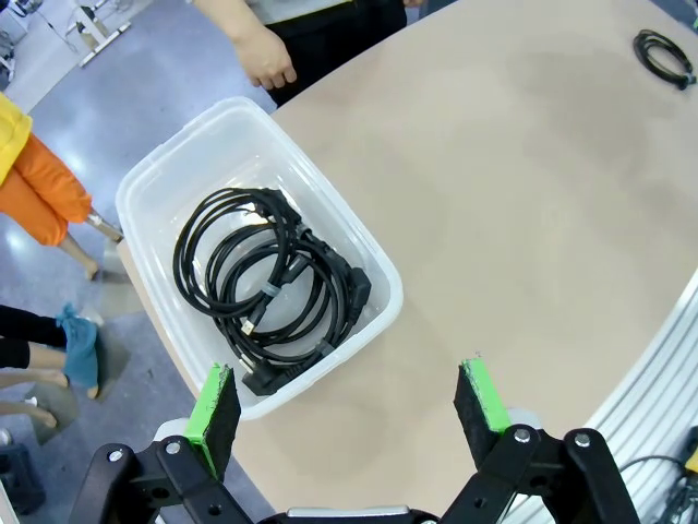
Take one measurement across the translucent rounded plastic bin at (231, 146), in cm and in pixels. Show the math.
Real size: about 21.3 cm
Edge pixels: (161, 321), (335, 191)
Apparent size = sqrt((335 - 161)^2 + (321 - 191)^2) = 217 px
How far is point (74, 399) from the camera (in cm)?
141.6
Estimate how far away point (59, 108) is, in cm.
209.2
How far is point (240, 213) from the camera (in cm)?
50.9
